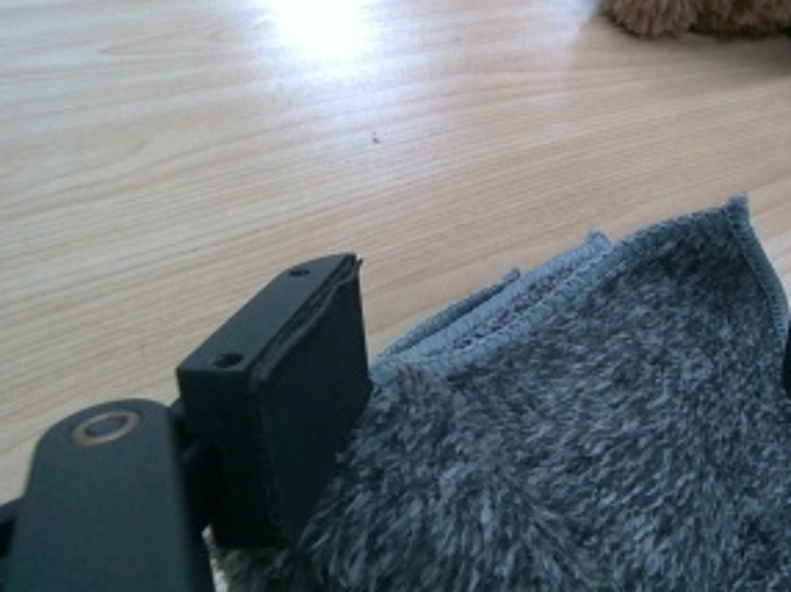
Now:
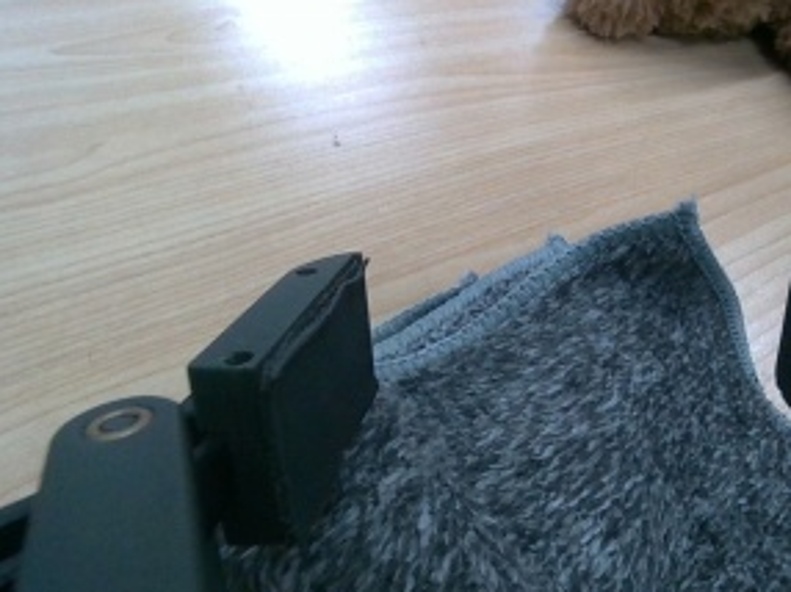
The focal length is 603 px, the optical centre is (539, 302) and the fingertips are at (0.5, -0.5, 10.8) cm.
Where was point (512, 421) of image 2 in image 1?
[561, 417]
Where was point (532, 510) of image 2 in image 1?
[584, 507]
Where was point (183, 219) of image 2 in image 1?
[229, 215]
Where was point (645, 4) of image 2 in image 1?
[683, 0]
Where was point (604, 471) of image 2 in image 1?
[655, 468]
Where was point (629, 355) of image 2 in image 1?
[678, 352]
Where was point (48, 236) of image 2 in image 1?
[101, 231]
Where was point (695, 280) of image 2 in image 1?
[742, 277]
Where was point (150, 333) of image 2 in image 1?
[199, 327]
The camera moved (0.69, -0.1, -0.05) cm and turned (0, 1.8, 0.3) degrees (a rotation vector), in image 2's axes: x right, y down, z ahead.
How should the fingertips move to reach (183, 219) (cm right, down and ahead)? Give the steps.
Match in image 1: (229, 215)
Lens distortion: small
With the camera's turn undone = (229, 215) rotated by (0, -1.8, -0.3) degrees = (204, 215)
Parallax in x = 204 − 183 = 21 px
Pixels from centre = 204 − 539 = -335 px
Depth = (focal length × move right − pixels from centre × move ahead) ÷ parallax = (603 × 0.69 − (-335) × (-0.05)) ÷ 21 = (416.07 − 16.75) ÷ 21 = 399.32 ÷ 21 = 19.0 cm
Right of the camera = (x − centre x) × depth ÷ focal length = (183 − 539) × 19.0 ÷ 603 = -11.2 cm
Down from the camera = (y − centre y) × depth ÷ focal length = (219 − 302) × 19.0 ÷ 603 = -2.6 cm
Offset = (right, down, depth) − fingertips = (-11.2, -2.6, 19.0) − (0.5, -0.5, 10.8) = (-11.7, -2.1, 8.2) cm
Between the fingers? no
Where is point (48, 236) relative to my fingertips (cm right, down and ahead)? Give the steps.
Match in image 1: (101, 231)
Lens distortion: small
With the camera's turn undone = (101, 231) rotated by (0, -1.8, -0.3) degrees = (71, 232)
Parallax in x = 71 − 48 = 23 px
Pixels from centre = 71 − 539 = -468 px
Depth = (focal length × move right − pixels from centre × move ahead) ÷ parallax = (603 × 0.69 − (-468) × (-0.05)) ÷ 23 = (416.07 − 23.4) ÷ 23 = 392.67 ÷ 23 = 17.1 cm
Right of the camera ≈ -14.1 cm
Down from the camera ≈ -1.9 cm
Offset = (right, down, depth) − fingertips = (-14.1, -1.9, 17.1) − (0.5, -0.5, 10.8) = (-14.6, -1.4, 6.3) cm
Between the fingers? no
